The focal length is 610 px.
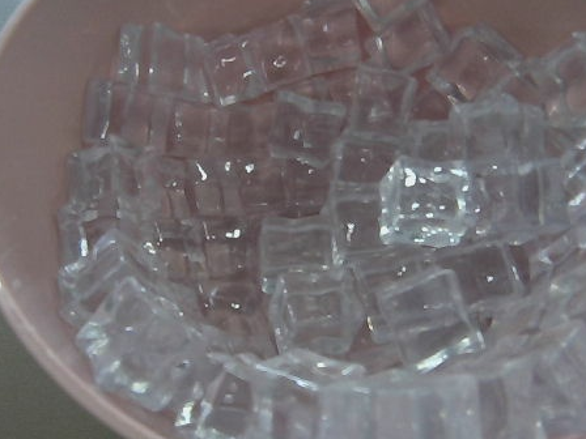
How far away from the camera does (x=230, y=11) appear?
23.4 centimetres

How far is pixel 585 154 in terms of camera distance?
19.5cm

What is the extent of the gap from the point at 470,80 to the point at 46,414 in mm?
193

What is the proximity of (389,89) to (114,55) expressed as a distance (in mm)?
100

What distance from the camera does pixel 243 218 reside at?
0.777 feet

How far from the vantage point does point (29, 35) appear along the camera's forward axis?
0.625ft

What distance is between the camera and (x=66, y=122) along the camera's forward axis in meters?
0.200

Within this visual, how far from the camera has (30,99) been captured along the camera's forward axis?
0.623 feet

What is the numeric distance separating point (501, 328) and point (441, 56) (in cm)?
10.2

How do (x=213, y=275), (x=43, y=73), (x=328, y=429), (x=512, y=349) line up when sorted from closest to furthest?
1. (x=328, y=429)
2. (x=512, y=349)
3. (x=43, y=73)
4. (x=213, y=275)

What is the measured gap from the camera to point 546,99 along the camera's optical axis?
0.211 meters

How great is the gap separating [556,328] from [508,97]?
9.2cm

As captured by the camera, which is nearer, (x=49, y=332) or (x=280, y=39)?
(x=49, y=332)

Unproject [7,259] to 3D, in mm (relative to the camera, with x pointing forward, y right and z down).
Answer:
(160, -77, 11)

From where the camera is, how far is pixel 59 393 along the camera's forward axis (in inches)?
8.39

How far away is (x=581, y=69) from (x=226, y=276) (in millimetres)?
139

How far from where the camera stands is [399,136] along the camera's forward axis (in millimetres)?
230

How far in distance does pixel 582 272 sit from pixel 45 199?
157 mm

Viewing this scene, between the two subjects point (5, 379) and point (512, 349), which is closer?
point (512, 349)

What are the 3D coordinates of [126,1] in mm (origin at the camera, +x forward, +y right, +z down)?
(215, -58, -76)

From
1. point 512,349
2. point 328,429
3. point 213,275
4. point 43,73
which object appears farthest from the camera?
point 213,275

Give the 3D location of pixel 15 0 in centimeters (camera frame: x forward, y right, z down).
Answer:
(31.5, -14.4, -11.3)

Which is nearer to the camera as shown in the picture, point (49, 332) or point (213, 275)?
point (49, 332)
